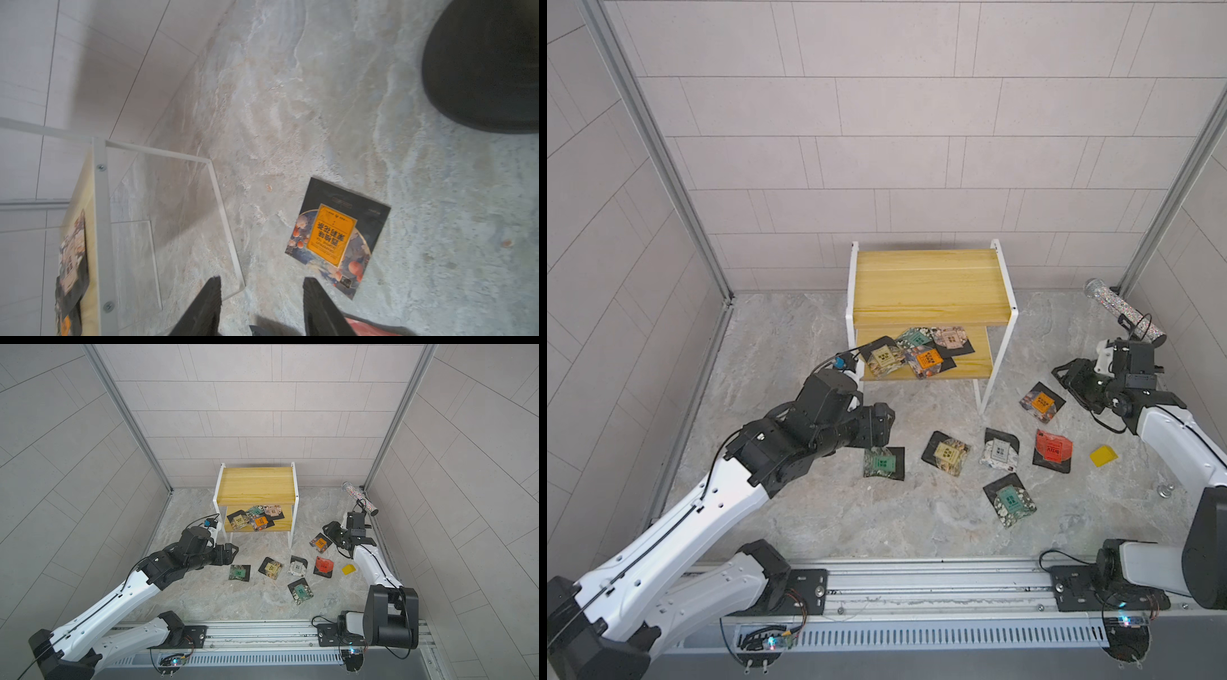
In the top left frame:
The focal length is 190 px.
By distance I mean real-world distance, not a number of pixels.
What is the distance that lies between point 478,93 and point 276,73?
7.59 inches

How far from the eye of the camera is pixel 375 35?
18.0 cm

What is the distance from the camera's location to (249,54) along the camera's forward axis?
0.939 feet

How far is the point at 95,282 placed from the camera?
17.1 cm

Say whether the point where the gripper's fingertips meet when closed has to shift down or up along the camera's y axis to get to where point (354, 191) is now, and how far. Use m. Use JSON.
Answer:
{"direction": "up", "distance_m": 0.038}

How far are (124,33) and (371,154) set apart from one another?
437 millimetres

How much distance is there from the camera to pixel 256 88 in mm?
274

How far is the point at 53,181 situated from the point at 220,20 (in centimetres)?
69.2

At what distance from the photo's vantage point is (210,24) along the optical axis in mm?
357

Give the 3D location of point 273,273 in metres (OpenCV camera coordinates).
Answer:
(0.015, 0.114, 0.241)

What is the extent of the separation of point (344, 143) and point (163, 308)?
49.9cm

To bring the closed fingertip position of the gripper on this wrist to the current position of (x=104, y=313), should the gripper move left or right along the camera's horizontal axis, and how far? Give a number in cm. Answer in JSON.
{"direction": "left", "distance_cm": 13.0}

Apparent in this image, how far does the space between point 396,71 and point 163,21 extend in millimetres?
381

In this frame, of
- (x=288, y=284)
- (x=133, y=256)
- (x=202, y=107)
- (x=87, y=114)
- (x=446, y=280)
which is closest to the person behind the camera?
(x=446, y=280)

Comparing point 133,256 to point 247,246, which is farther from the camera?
point 133,256

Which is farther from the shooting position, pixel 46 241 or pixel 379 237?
pixel 46 241

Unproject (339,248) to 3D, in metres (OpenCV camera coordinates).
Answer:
(0.078, 0.066, 0.189)

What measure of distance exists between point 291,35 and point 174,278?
46.6 cm

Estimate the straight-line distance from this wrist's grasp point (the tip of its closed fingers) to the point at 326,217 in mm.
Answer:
124

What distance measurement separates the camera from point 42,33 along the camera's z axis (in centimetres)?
29.9

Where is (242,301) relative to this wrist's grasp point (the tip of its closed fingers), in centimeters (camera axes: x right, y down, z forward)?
(-2.8, 11.5, 17.8)

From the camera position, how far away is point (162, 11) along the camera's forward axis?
0.33 meters

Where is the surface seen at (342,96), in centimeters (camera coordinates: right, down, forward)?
(8.4, -7.9, 19.5)

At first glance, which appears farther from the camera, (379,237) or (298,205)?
(298,205)

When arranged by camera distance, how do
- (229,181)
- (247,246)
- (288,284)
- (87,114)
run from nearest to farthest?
(288,284) → (247,246) → (229,181) → (87,114)

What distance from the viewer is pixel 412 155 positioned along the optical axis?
0.513ft

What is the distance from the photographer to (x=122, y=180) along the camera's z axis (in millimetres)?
658
